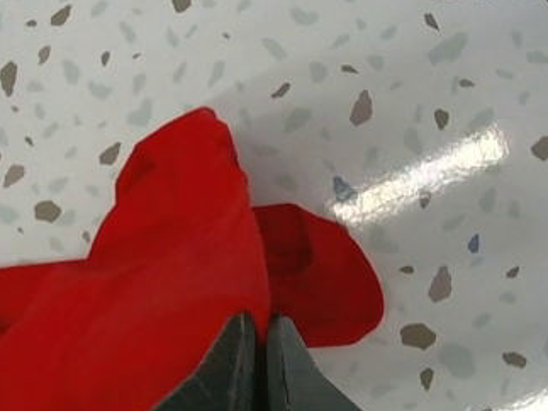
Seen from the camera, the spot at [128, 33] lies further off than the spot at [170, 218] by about 6.5 centimeters.
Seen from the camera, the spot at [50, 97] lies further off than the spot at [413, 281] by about 6.7 centimeters.
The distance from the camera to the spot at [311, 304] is 40.7 centimeters.
